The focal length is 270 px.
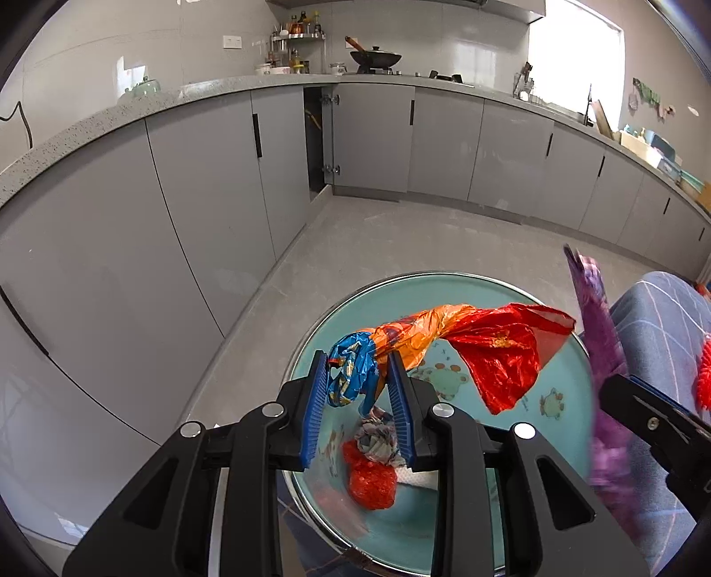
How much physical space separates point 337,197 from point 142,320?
142.5 cm

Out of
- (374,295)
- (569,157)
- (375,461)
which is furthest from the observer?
(569,157)

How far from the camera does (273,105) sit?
0.739m

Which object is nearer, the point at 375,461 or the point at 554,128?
the point at 375,461

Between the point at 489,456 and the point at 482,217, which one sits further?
the point at 482,217

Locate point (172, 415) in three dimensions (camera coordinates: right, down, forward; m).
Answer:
(-0.491, 0.331, 0.556)

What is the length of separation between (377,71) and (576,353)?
5.733 feet

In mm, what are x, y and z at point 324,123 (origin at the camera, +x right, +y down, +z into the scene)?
(-185, -976, 1369)

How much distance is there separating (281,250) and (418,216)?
82.9 centimetres

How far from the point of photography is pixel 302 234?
1.340m

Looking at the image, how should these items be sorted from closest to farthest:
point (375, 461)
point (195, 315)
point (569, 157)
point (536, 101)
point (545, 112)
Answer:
1. point (375, 461)
2. point (195, 315)
3. point (545, 112)
4. point (569, 157)
5. point (536, 101)

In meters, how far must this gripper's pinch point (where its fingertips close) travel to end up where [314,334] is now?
0.051

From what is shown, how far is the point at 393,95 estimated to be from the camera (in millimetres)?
1180

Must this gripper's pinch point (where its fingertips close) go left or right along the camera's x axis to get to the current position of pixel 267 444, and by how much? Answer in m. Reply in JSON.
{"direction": "left", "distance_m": 0.023}

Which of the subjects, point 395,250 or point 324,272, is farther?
point 395,250

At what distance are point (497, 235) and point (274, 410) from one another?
64.02 inches

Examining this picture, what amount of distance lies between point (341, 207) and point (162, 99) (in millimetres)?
1289

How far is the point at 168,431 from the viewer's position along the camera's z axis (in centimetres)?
54.0

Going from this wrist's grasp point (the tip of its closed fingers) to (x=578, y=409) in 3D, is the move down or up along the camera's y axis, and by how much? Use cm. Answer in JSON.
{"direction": "down", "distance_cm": 5.6}

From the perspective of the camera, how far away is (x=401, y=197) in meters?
1.615

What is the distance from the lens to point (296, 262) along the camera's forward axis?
1.174 meters

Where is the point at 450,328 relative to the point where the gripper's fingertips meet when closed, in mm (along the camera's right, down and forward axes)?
(53, -14, 15)

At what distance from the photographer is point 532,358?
0.132 metres

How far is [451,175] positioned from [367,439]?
1539mm

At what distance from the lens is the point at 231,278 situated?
0.780m

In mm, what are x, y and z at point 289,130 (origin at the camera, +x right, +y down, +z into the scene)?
(-252, -614, 897)

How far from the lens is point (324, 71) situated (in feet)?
5.034
